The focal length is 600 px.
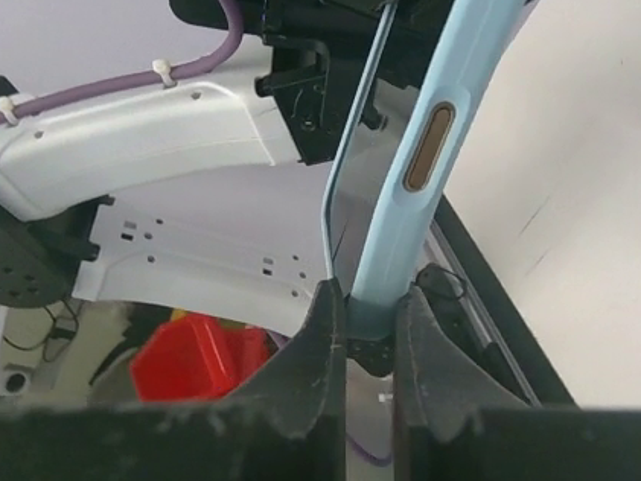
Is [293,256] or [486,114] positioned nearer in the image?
[293,256]

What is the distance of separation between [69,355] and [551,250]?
2.179 ft

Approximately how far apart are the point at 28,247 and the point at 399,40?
28.7cm

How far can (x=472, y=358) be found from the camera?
1.750ft

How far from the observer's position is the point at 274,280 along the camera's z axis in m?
0.466

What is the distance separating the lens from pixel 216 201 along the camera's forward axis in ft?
2.625

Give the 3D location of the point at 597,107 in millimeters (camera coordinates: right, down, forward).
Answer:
(244, -118, 498)

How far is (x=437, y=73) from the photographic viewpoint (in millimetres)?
109

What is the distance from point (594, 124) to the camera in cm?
49.6

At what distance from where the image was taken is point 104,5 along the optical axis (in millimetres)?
631

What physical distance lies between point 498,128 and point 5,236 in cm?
46.7

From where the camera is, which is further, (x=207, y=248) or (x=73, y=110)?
(x=207, y=248)

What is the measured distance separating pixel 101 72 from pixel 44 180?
36.1 cm

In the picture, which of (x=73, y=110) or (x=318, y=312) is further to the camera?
(x=73, y=110)

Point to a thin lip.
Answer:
(337, 169)

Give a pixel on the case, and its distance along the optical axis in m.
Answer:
(469, 105), 0.112 m

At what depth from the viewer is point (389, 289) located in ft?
0.425

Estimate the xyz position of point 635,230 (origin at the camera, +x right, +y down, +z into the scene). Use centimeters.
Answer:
(23.7, -0.7, 42.5)

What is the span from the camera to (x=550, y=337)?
468 millimetres
